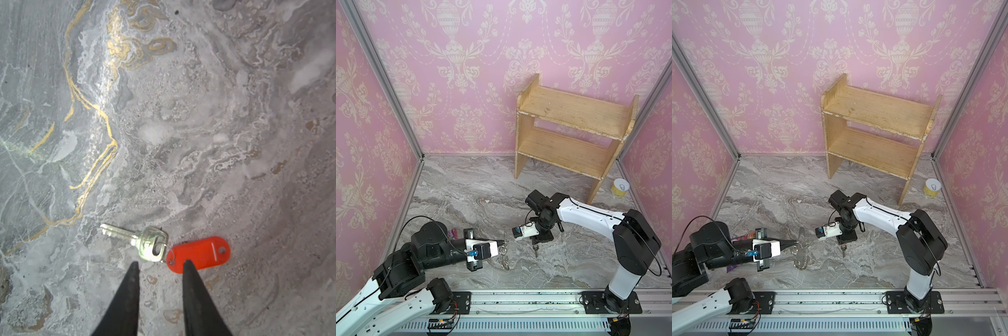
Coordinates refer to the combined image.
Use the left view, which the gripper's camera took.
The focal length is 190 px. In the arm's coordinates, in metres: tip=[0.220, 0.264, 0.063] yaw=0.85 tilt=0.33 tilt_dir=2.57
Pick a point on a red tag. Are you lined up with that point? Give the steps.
Red tag: at (200, 252)
Going straight down, the gripper lands at: (161, 223)
Gap right in the picture ≈ 0.030 m
Gap up in the picture ≈ -0.019 m
Picture right, in the arm's axes = (cos(yaw), sin(yaw)) = (cos(0.85), sin(0.85)) = (0.660, 0.751)
Picture up, in the arm's axes = (-sin(yaw), cos(yaw)) = (-0.751, 0.660)
Move = gap right · picture right + gap up · picture up = 0.030 · (0.660, 0.751) + (-0.019) · (-0.751, 0.660) = (0.034, 0.010) m
Target = tip + move = (0.220, 0.264) + (0.034, 0.010) = (0.254, 0.274) m
Distance to move = √(0.034² + 0.010²) = 0.035 m
Lined up (within 0.02 m)? 0.035 ≥ 0.02, so no
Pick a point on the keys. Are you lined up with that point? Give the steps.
Keys: at (143, 243)
Going straight down, the gripper lands at: (161, 223)
Gap right in the picture ≈ -0.014 m
Gap up in the picture ≈ -0.015 m
Picture right, in the arm's axes = (cos(yaw), sin(yaw)) = (cos(0.85), sin(0.85)) = (0.660, 0.751)
Picture up, in the arm's axes = (-sin(yaw), cos(yaw)) = (-0.751, 0.660)
Move = gap right · picture right + gap up · picture up = -0.014 · (0.660, 0.751) + (-0.015) · (-0.751, 0.660) = (0.002, -0.020) m
Target = tip + move = (0.220, 0.264) + (0.002, -0.020) = (0.222, 0.244) m
Distance to move = √(0.002² + (-0.020)²) = 0.02010 m
Lined up (within 0.02 m)? 0.02010 ≥ 0.02, so no
